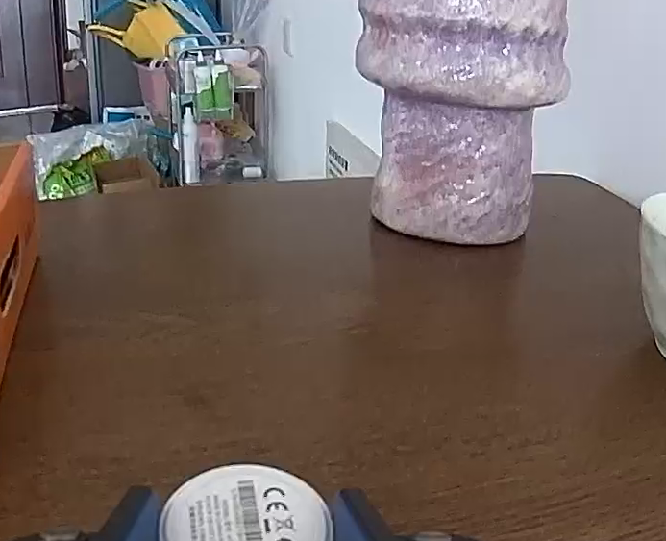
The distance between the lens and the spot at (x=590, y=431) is 0.9 ft.
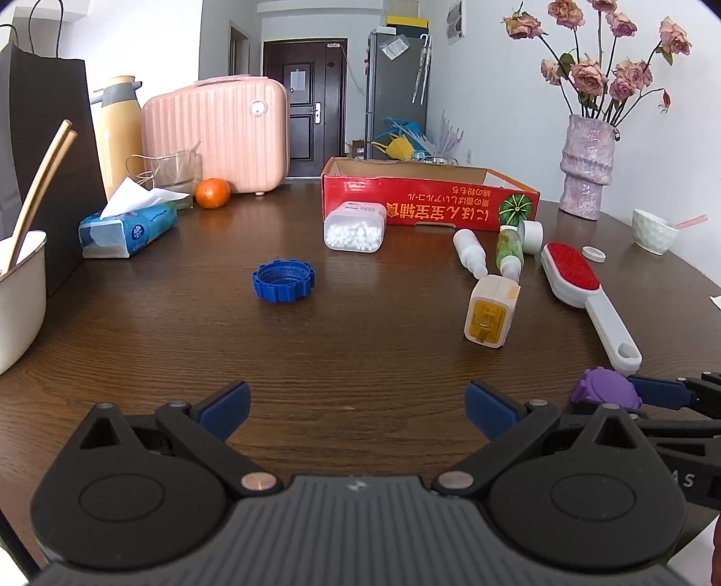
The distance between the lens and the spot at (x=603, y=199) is 2.6 ft.
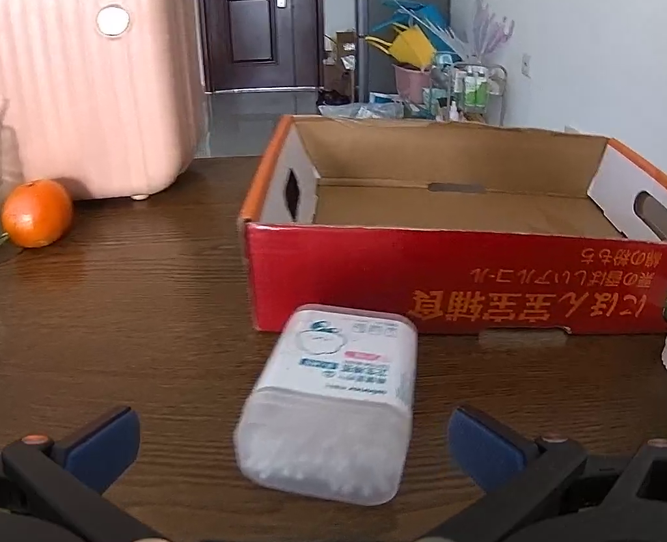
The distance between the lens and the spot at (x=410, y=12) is 7.4 ft.
